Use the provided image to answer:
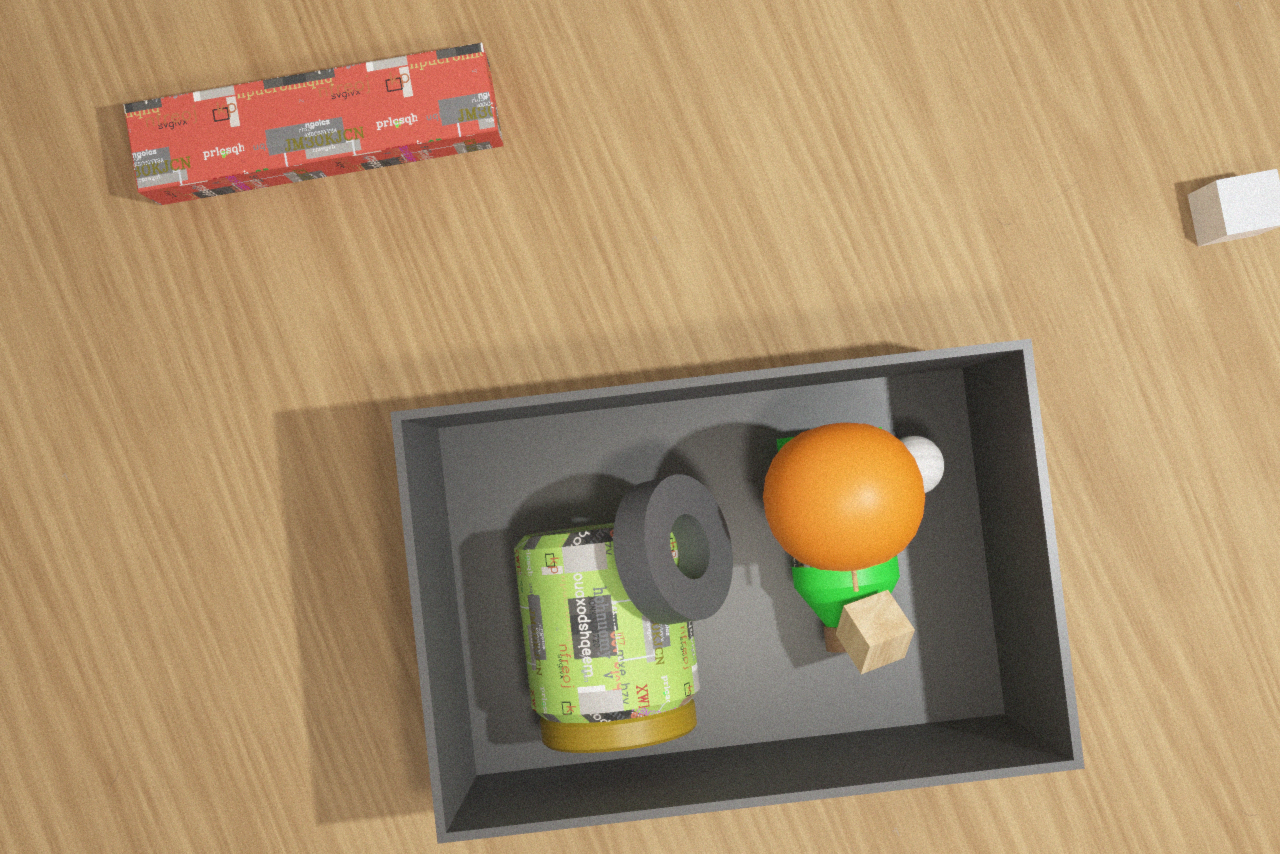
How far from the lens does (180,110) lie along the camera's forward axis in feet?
2.336

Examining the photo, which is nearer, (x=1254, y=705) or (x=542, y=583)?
(x=542, y=583)

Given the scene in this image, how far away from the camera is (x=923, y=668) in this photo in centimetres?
73.7

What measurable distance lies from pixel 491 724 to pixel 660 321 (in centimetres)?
24.0

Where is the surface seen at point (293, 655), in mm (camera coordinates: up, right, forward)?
(-126, -191, 739)

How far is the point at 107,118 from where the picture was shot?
2.456ft

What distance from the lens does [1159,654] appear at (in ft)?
2.428

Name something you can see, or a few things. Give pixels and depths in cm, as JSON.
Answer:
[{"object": "cube", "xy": [874, 631], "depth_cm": 66.2}, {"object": "jar", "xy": [599, 648], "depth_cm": 65.0}]

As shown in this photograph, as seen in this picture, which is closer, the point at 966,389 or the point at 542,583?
the point at 542,583

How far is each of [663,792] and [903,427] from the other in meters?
0.240

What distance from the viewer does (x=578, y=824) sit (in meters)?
0.618

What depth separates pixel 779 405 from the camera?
741 millimetres

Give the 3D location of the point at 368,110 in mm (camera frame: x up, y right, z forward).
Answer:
(168, -144, 712)

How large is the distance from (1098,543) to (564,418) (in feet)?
0.994

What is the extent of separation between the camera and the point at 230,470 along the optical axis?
29.23 inches

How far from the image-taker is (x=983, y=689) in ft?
2.416

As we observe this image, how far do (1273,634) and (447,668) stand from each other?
45.1cm
